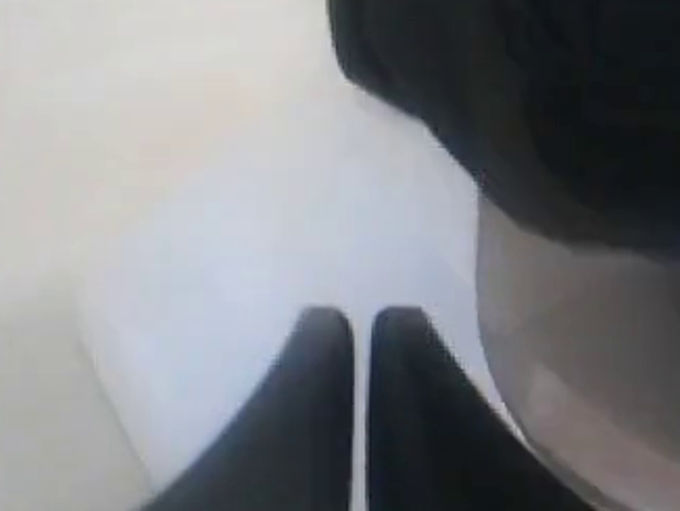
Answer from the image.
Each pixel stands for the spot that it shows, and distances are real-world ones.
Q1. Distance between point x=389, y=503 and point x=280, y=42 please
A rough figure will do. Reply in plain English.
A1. Point x=389, y=503 and point x=280, y=42 sit about 17 inches from each other.

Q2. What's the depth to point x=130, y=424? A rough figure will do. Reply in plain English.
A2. The depth of point x=130, y=424 is 15 inches.

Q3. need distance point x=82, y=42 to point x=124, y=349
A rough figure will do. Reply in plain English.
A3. Between point x=82, y=42 and point x=124, y=349, the distance is 7 inches.

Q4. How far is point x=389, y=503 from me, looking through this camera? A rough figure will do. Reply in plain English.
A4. From the viewpoint of this photo, point x=389, y=503 is 4 inches away.

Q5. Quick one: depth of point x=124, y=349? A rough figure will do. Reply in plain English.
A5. The range from the camera to point x=124, y=349 is 14 inches.

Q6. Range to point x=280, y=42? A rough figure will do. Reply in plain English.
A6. The camera is separated from point x=280, y=42 by 20 inches.

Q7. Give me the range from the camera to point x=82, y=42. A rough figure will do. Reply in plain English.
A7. The scene depth at point x=82, y=42 is 18 inches.

